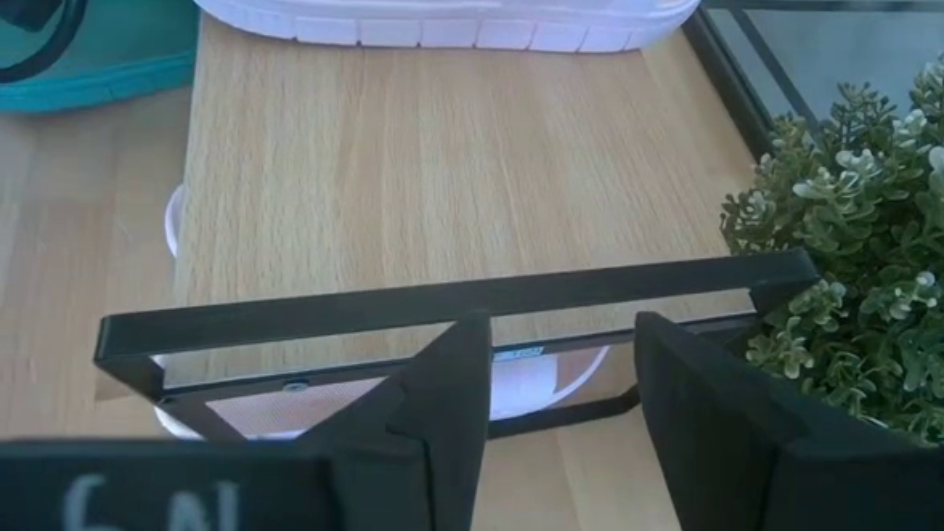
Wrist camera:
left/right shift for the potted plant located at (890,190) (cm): 14.0 right
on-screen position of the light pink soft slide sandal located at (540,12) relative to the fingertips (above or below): above
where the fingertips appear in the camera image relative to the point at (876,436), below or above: above
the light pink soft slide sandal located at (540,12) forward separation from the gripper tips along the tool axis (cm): 15.4
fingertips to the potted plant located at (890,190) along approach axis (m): 0.107
